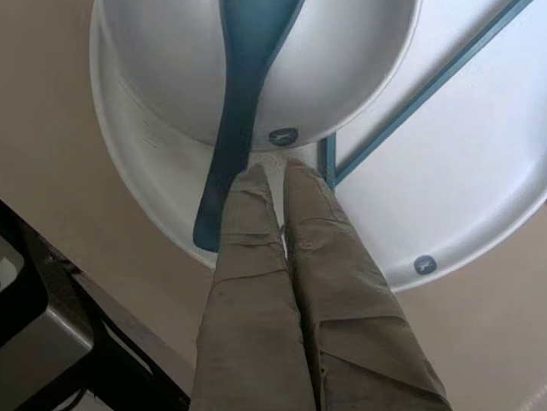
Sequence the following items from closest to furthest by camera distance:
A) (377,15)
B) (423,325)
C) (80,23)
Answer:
(377,15) < (80,23) < (423,325)

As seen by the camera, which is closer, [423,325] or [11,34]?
[11,34]

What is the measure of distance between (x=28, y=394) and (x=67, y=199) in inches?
8.63

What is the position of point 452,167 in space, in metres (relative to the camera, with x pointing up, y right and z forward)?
(0.020, 0.094, 0.263)

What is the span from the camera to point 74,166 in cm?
26.4

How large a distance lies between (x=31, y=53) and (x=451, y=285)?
10.53 inches

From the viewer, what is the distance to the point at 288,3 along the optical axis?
200 millimetres

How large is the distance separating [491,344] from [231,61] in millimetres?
247

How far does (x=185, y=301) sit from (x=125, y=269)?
0.139ft

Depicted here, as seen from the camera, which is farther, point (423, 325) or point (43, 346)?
point (43, 346)

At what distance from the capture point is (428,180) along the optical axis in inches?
10.47

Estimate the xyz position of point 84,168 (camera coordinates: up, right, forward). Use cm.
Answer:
(2.0, -10.4, 26.5)

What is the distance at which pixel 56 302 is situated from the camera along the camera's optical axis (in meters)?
0.375

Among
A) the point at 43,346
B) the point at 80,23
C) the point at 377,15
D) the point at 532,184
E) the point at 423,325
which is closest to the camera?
the point at 377,15

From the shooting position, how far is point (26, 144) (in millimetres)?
258

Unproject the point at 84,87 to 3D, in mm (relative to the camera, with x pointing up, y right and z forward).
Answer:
(61, -97, 245)

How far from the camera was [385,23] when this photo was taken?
0.594ft

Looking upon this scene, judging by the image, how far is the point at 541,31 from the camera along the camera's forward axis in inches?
9.20

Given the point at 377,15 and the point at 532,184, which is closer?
the point at 377,15

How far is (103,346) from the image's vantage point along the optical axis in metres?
0.393

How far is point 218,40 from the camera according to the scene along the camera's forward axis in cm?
20.9

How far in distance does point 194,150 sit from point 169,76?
2.55 inches

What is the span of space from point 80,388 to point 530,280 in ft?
1.152
